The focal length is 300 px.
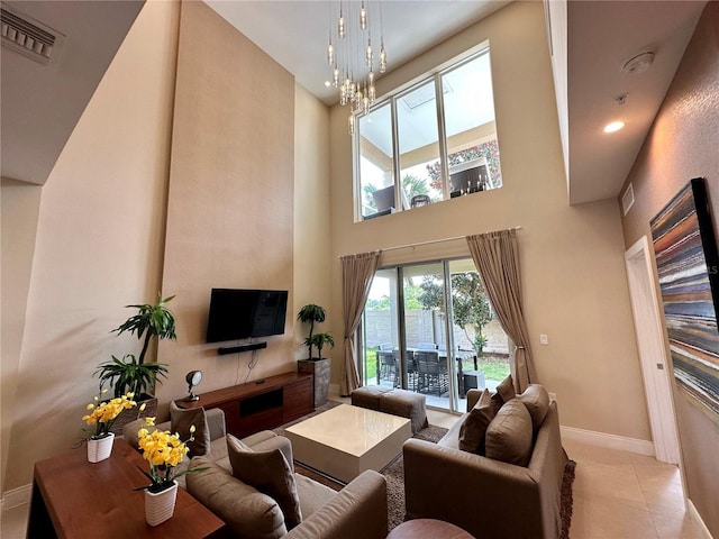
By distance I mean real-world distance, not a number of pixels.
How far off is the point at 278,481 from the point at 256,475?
12 centimetres

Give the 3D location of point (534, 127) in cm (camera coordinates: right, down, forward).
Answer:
(250, -204, 430)

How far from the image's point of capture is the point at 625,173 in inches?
120

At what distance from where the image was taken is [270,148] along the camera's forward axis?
17.7ft

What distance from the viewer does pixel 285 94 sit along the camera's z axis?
229 inches

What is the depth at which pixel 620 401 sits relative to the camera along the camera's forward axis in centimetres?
351

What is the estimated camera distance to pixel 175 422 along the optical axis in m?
2.52

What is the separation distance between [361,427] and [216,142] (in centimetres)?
449

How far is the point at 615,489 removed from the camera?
2.68 meters

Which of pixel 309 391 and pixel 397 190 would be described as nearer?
pixel 309 391

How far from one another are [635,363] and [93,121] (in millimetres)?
6782

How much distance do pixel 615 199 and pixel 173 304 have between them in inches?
225

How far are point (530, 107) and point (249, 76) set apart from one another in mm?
4574

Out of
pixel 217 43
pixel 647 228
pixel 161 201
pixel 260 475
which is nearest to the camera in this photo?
pixel 260 475

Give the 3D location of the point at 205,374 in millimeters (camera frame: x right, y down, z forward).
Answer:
(-2136, 1453, 4152)

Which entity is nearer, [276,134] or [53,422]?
[53,422]

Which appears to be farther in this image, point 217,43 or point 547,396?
point 217,43

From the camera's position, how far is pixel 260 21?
4918mm

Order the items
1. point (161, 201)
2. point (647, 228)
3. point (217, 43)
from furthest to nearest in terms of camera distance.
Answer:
point (217, 43)
point (161, 201)
point (647, 228)

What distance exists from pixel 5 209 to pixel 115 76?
2.00 meters

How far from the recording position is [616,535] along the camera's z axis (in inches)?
85.0

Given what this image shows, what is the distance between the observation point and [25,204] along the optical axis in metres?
2.85

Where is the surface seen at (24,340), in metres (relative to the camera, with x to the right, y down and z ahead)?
(-3.18, 0.68, 2.85)
